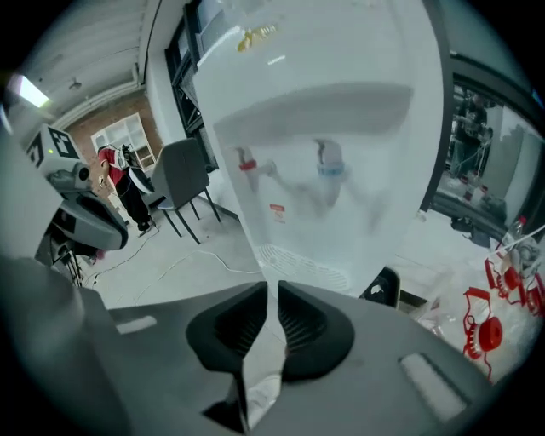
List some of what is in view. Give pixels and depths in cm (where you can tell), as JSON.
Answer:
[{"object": "tall white plastic water dispenser", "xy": [324, 171]}, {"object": "red tap", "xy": [248, 163], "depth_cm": 15.7}]

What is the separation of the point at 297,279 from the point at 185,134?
2420 millimetres

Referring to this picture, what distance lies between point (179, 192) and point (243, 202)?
79.5cm

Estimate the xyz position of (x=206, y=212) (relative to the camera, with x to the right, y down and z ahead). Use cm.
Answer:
(-81.5, -8.1, 150.2)

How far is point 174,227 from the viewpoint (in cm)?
113.2

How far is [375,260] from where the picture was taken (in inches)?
5.99

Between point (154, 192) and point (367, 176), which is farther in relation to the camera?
point (154, 192)

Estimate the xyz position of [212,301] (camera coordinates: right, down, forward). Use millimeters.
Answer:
(-33, 45, 60)

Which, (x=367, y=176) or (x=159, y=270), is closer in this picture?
(x=367, y=176)

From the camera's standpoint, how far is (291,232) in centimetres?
26.1

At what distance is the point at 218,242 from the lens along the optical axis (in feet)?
3.460

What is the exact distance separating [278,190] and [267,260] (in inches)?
6.79

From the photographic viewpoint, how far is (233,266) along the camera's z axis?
2.760 feet

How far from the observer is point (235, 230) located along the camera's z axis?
1.136m

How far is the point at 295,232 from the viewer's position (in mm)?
252

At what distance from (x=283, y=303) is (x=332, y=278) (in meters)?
0.189

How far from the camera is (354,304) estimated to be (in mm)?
61

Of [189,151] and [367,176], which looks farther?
[189,151]
